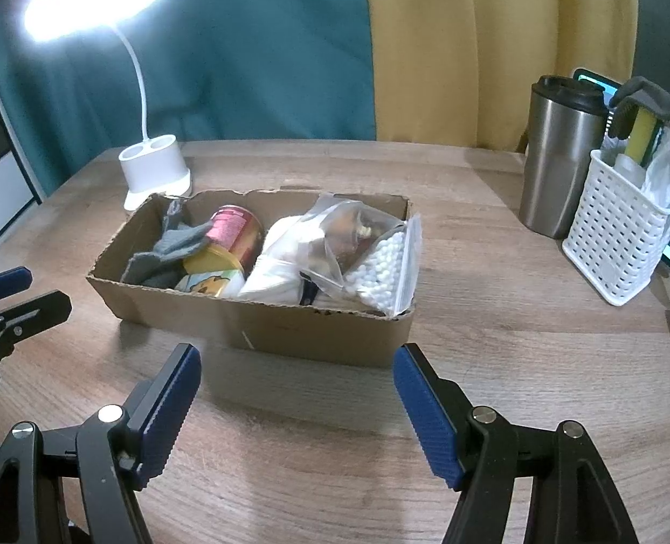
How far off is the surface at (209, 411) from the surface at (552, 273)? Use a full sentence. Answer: Measured in 3D, the distance from the surface at (552, 273) to the surface at (209, 411) is 32.9cm.
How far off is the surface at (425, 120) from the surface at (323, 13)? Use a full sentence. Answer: Measured in 3D, the distance from the surface at (323, 13) to the surface at (425, 120) is 22.0cm.
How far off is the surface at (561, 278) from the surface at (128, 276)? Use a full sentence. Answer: Measured in 3D, the distance from the surface at (128, 276) to the surface at (561, 278) is 38.7cm.
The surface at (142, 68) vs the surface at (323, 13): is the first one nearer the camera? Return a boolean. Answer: False
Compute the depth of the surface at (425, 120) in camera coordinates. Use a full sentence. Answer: The estimated depth of the surface at (425, 120) from the camera is 46.0cm.
